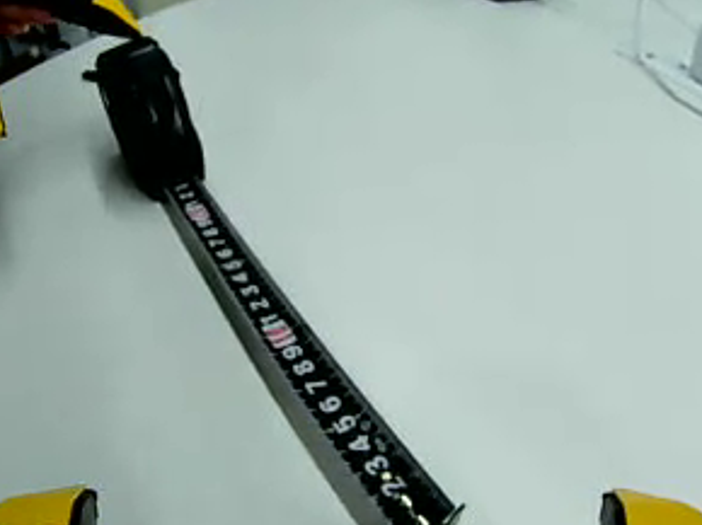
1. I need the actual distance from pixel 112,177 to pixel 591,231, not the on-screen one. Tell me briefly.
approx 11.6 inches
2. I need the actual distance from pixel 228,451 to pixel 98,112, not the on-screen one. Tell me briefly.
approx 12.7 inches
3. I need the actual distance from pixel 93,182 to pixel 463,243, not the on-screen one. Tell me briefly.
approx 9.5 inches
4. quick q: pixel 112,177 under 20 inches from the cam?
Yes.
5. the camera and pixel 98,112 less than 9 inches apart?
No.
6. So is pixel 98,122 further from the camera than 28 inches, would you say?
No.
